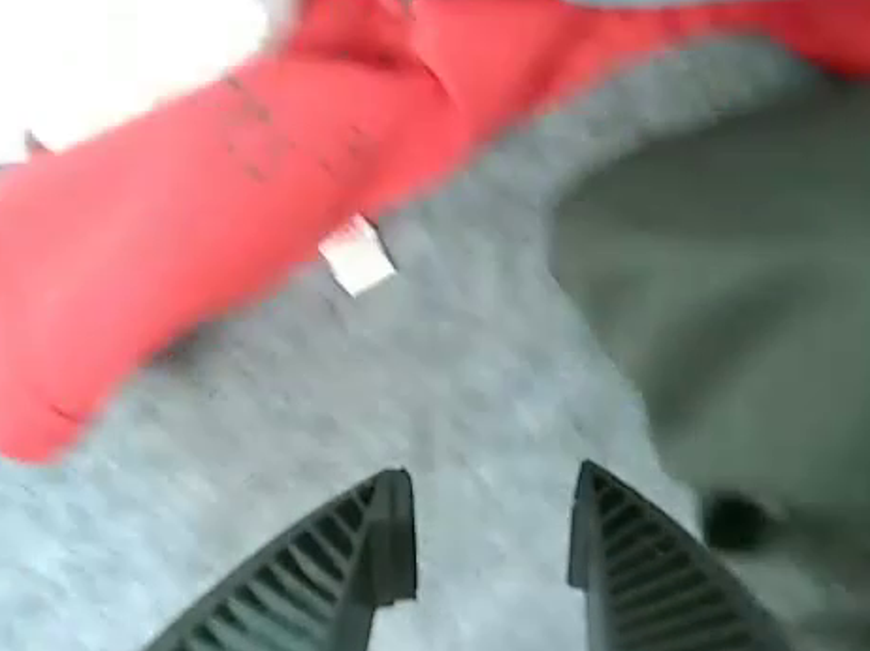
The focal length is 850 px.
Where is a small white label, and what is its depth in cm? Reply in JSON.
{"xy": [358, 258], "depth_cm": 22.4}
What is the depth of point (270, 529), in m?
0.230
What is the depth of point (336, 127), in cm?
18.0
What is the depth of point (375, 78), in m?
0.185
